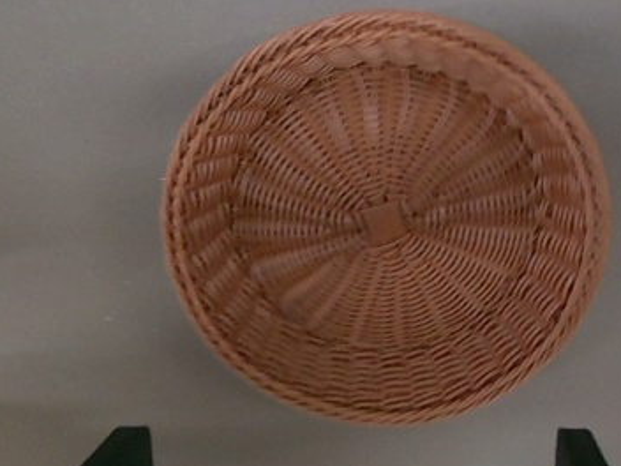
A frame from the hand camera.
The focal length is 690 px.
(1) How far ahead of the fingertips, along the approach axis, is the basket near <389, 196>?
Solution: Roughly 325 millimeters.
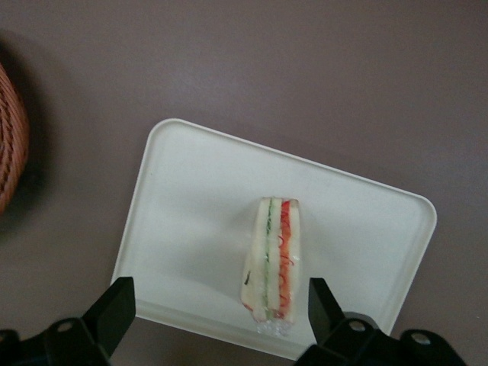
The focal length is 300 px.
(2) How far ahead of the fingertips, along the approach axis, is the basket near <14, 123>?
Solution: Roughly 161 millimeters.
